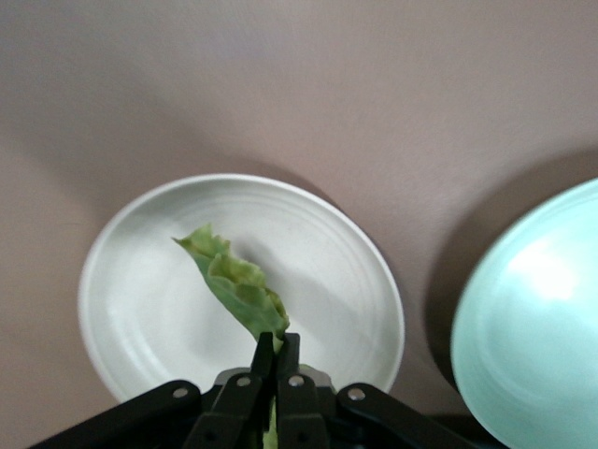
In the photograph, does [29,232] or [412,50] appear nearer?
[412,50]

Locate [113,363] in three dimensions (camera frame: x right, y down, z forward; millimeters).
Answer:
(-127, 91, 241)

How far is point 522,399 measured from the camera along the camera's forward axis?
9.22 inches

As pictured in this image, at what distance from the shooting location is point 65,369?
274 millimetres

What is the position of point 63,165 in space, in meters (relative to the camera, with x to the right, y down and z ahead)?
(-0.151, -0.040, 0.227)

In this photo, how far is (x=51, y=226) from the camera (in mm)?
239

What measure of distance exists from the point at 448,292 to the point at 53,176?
263 millimetres

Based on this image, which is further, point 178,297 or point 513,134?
point 178,297

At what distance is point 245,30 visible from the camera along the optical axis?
7.76 inches

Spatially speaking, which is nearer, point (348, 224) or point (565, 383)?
point (348, 224)

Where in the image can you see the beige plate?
[132,310]

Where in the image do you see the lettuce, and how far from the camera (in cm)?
[234, 285], 14.6 cm

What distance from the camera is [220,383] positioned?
0.123 m

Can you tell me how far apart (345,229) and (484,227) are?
0.086 metres

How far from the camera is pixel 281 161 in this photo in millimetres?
216

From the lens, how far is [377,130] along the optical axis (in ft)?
0.681

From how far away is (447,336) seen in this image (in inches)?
9.47

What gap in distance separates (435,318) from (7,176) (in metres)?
0.294

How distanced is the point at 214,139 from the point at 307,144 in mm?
56
